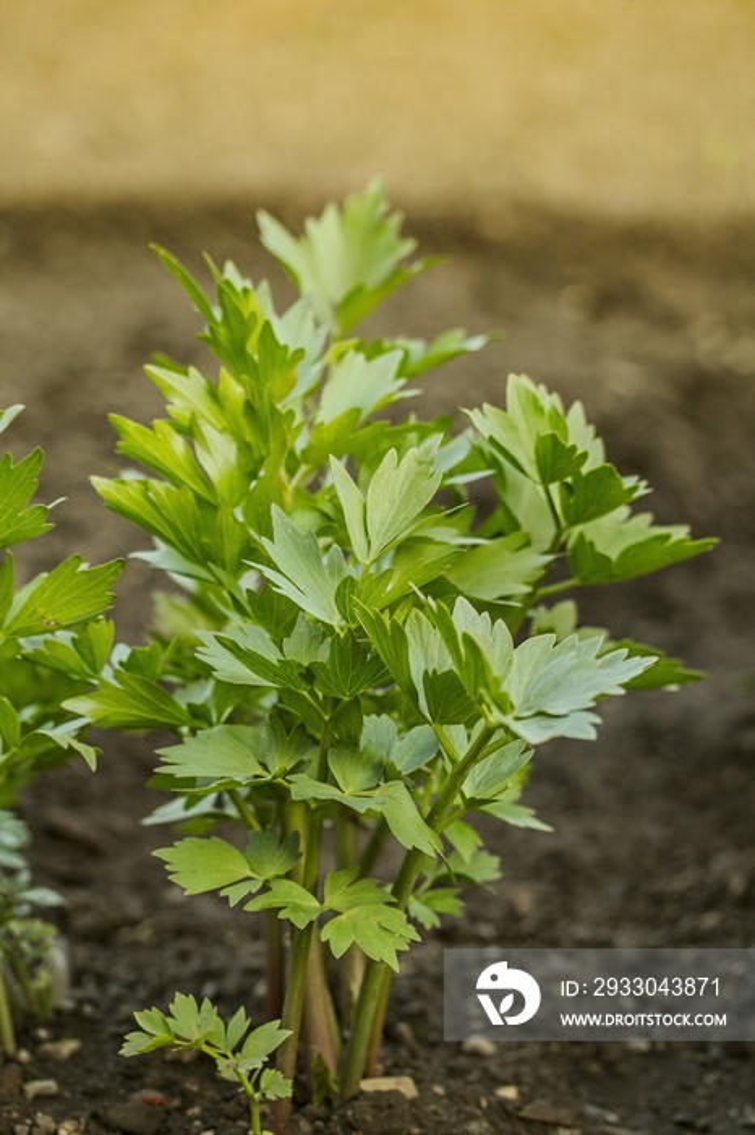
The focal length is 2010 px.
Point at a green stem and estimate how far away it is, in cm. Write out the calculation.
Location: (302, 949)
Endpoints: (279, 1134), (328, 722)
Size in the image = sqrt((328 - 279)**2 + (1134 - 722)**2) = 415 px
Actual size ~ 15.2 cm
Depth = focal length * actual size / size in the image = 2010 * 15.2 / 415 = 73.6 cm
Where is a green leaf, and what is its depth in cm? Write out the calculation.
Location: (345, 255)
Endpoints: (268, 250), (425, 265)
Size in the image = sqrt((425 - 268)**2 + (265 - 250)**2) = 158 px
Actual size ~ 7.1 cm
Depth = focal length * actual size / size in the image = 2010 * 7.1 / 158 = 90.3 cm
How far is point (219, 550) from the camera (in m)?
0.739
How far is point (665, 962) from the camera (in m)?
1.061
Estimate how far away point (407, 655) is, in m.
0.674
